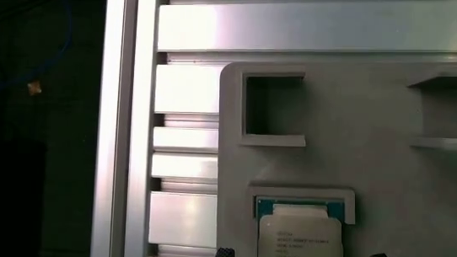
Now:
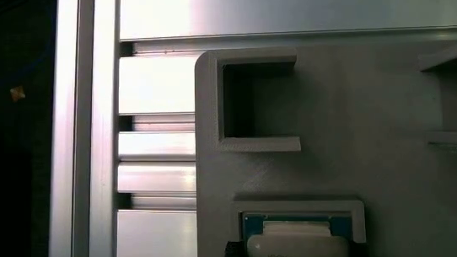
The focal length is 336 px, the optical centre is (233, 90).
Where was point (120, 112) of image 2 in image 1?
[156, 111]
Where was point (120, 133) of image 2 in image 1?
[154, 128]
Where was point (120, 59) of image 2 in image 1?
[157, 66]
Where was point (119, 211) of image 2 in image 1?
[152, 193]
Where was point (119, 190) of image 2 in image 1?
[152, 175]
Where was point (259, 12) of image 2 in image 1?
[275, 31]
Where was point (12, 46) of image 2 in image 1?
[31, 43]
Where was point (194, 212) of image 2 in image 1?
[214, 196]
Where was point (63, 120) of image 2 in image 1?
[107, 115]
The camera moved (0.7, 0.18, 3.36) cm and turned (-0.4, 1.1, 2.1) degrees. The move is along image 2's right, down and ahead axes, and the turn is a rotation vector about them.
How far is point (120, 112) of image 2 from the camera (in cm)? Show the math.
Match in image 1: (156, 111)
Lens distortion: small
Corrected for the turn = (156, 111) rotated by (0.4, -1.1, -2.1) degrees = (150, 112)
Parallax in x = 150 - 120 = 30 px
Pixels from centre = 150 - 233 = -83 px
Depth = (focal length × move right - pixels from centre × move ahead) / parallax = (336 × 0.7 - (-83) × 3.36) / 30 = (235.2 - (-278.88)) / 30 = 514.08 / 30 = 17.1 cm
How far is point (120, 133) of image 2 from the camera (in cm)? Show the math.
Match in image 1: (154, 128)
Lens distortion: small
Corrected for the turn = (154, 128) rotated by (0.4, -1.1, -2.1) degrees = (149, 129)
Parallax in x = 149 - 120 = 29 px
Pixels from centre = 149 - 233 = -84 px
Depth = (focal length × move right - pixels from centre × move ahead) / parallax = (336 × 0.7 - (-84) × 3.36) / 29 = (235.2 - (-282.24)) / 29 = 517.44 / 29 = 17.8 cm
